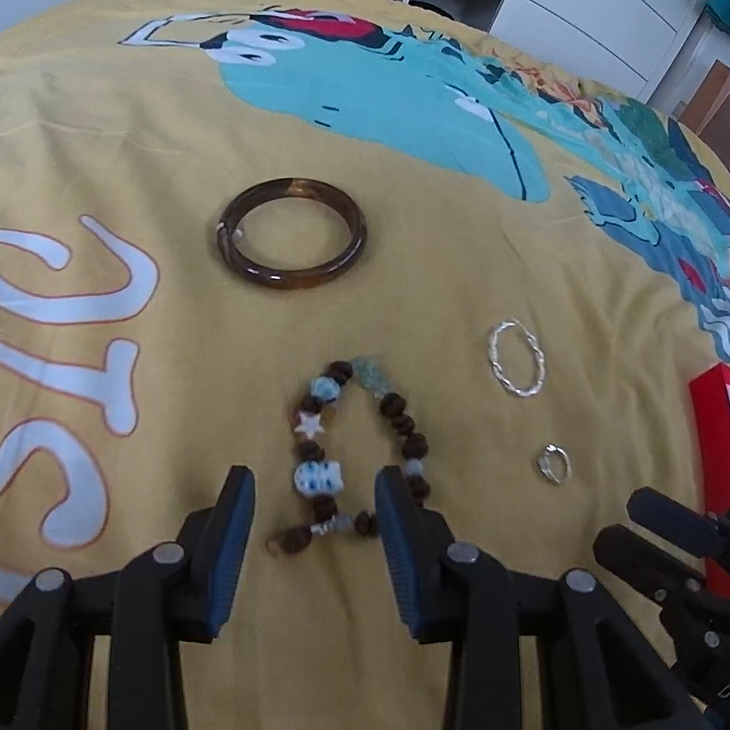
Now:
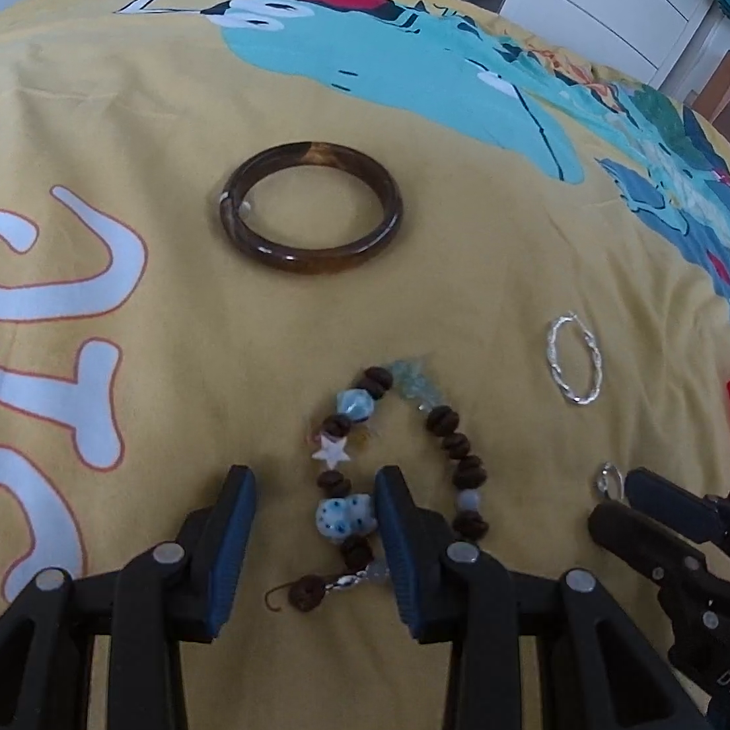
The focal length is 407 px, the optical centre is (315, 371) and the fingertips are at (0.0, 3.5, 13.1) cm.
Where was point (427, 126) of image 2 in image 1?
[398, 157]
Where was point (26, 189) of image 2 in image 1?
[56, 216]
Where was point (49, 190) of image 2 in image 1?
[77, 218]
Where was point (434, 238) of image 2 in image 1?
[393, 257]
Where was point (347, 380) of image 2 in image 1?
[318, 371]
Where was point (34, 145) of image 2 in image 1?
[59, 176]
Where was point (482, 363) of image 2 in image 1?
[428, 360]
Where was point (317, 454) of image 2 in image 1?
[298, 428]
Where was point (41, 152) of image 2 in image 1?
[66, 183]
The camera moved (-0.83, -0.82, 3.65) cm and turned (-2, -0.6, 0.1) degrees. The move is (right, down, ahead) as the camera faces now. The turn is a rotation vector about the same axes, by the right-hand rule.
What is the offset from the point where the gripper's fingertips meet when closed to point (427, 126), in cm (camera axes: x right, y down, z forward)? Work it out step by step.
Match in image 1: (398, 157)
Lens distortion: too large to triangulate
Depth by eye ≈ 20.7 cm
Right of the camera ≈ 6.8 cm
Down from the camera ≈ -14.8 cm
From the fingertips = (right, down, depth) - fingertips = (6.8, -14.8, 20.7) - (0.0, 3.5, 13.1) = (6.8, -18.3, 7.6) cm
Between the fingers? no
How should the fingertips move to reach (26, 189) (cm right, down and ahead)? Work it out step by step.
Match in image 1: (56, 216)
Lens distortion: too large to triangulate
Depth by eye ≈ 12.4 cm
Right of the camera ≈ -12.0 cm
Down from the camera ≈ -7.5 cm
From the fingertips = (right, down, depth) - fingertips = (-12.0, -7.5, 12.4) - (0.0, 3.5, 13.1) = (-12.0, -11.0, -0.7) cm
Between the fingers? no
